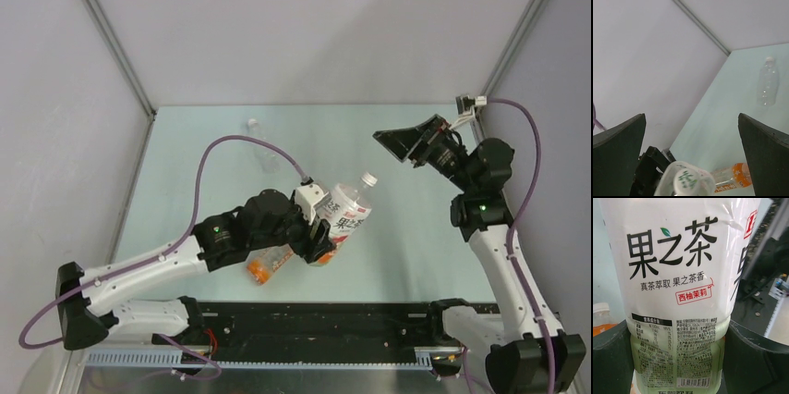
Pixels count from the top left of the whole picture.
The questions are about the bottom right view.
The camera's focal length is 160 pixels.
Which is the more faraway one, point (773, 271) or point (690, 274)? point (773, 271)
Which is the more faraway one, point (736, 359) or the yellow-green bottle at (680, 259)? point (736, 359)
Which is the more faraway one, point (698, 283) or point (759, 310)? point (759, 310)
